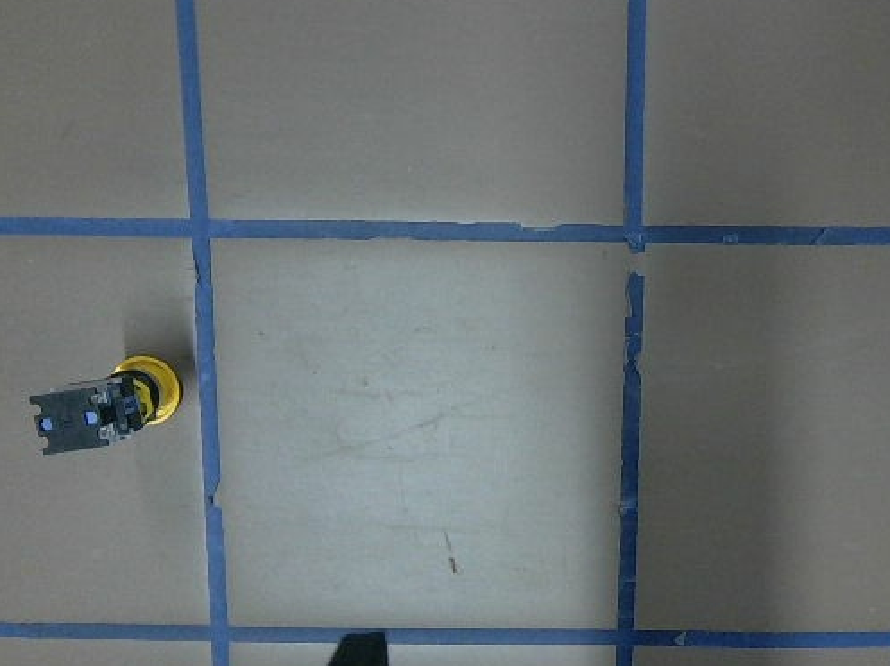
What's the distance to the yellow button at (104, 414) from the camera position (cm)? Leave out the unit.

39.9

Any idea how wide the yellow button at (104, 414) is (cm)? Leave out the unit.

3.2

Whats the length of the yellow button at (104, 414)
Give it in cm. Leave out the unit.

8.1

